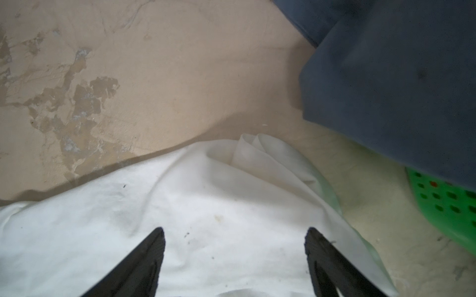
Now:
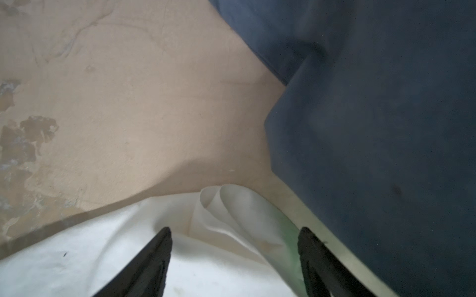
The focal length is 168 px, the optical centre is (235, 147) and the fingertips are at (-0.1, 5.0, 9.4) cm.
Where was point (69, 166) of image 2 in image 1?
[126, 117]
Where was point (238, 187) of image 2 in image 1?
[272, 137]
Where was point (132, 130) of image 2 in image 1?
[179, 88]
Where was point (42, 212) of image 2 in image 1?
[103, 155]
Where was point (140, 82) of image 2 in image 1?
[188, 48]
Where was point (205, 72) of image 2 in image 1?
[245, 38]
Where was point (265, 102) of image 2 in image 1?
[297, 64]
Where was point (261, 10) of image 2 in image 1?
out of view
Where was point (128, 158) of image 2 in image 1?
[175, 112]
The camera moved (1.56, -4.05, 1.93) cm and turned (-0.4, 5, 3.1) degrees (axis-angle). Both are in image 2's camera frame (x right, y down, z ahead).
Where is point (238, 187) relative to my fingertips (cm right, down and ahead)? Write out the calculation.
In image 1: (272, 137)
Lens distortion: small, but non-square pixels can throw off triangulation
Estimated depth ≈ 13.2 cm
Right of the camera ≈ 0.3 cm
Down from the camera ≈ 3.0 cm
Offset = (right, down, depth) - fingertips = (0.3, 3.0, 13.2) - (-0.1, 5.0, 9.4) = (0.4, -2.0, 3.8) cm
If I closed now, would that point be between the fingertips? no
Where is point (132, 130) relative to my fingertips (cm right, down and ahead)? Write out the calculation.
In image 1: (179, 88)
Lens distortion: small, but non-square pixels can throw off triangulation
Estimated depth ≈ 14.8 cm
Right of the camera = (x - centre x) × depth / focal length = (132 - 235) × 14.8 / 168 = -9.1 cm
Down from the camera = (y - centre y) × depth / focal length = (130 - 147) × 14.8 / 168 = -1.5 cm
Offset = (right, down, depth) - fingertips = (-9.1, -1.5, 14.8) - (-0.1, 5.0, 9.4) = (-9.0, -6.5, 5.4) cm
If I closed now, would that point be between the fingertips? no
